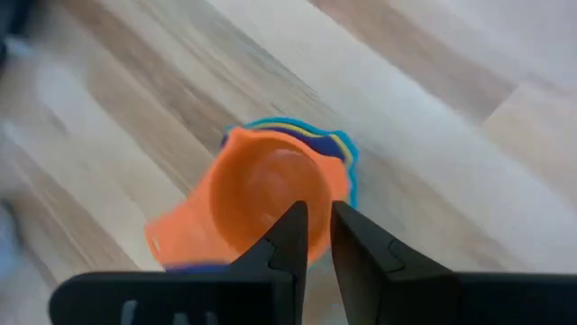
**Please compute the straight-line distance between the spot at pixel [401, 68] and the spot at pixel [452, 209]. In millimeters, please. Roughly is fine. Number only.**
94

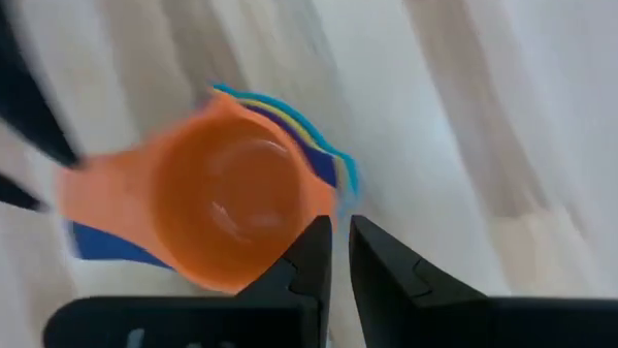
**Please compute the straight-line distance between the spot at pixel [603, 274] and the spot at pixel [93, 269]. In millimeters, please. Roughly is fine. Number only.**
295

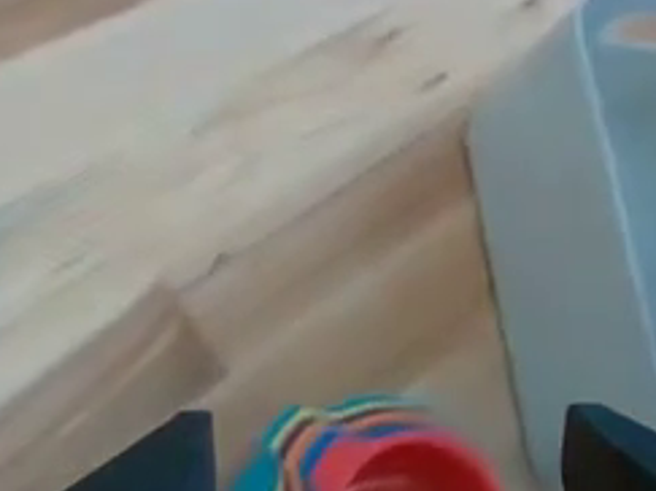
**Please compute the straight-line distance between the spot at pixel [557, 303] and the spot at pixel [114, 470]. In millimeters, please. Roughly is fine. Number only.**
256

